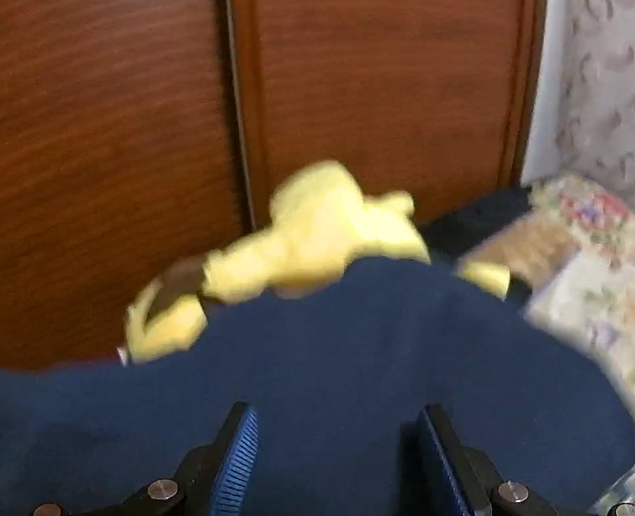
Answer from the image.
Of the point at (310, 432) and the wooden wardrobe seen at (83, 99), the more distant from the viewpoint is the wooden wardrobe seen at (83, 99).
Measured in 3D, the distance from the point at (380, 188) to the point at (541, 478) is 0.741 meters.
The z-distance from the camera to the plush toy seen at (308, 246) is 0.419 meters.
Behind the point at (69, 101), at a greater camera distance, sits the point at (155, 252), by 0.197 meters.
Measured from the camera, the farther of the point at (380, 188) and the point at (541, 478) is the point at (380, 188).
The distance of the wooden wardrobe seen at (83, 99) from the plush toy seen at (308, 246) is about 0.413 meters.
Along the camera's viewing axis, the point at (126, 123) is 0.552 meters out.
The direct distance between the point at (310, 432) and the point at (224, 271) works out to 0.300 meters.
